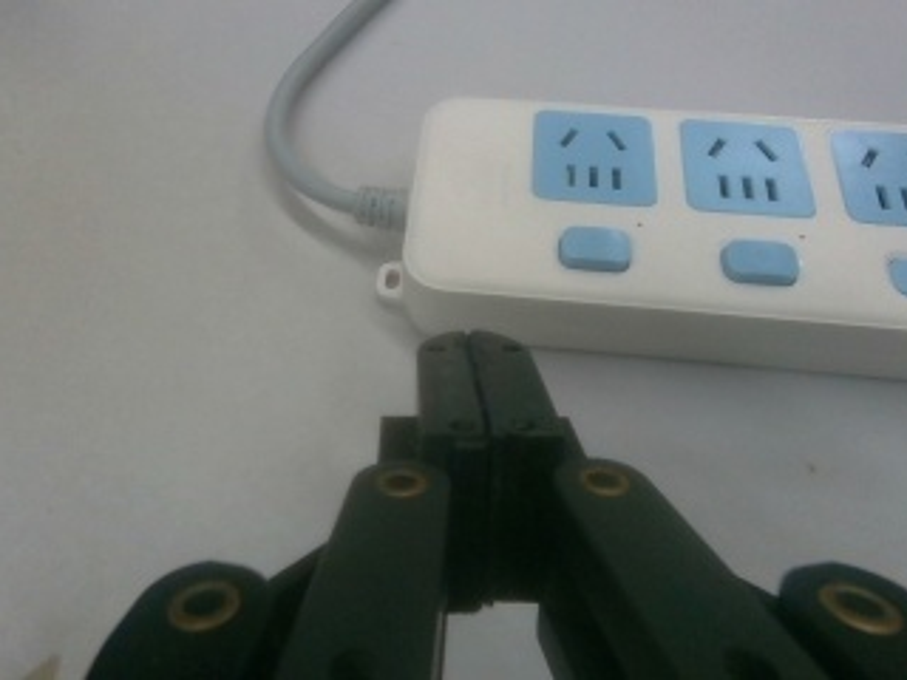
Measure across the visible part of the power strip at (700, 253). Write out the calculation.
Physical span ≈ 7.2 cm
Endpoints: (692, 357), (711, 114)
Apparent span = √((711 - 692)² + (357 - 114)²) = 244 px
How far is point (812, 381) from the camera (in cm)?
17.4
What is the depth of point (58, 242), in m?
0.20
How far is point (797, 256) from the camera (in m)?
0.16
